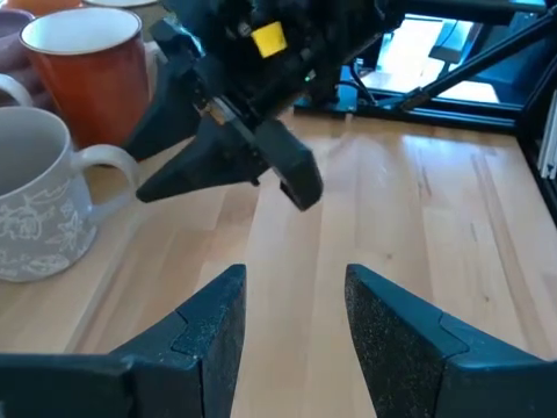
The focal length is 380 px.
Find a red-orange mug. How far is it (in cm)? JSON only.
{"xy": [94, 64], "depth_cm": 27.5}
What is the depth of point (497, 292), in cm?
46.0
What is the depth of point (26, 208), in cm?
23.3
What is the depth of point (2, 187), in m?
0.281
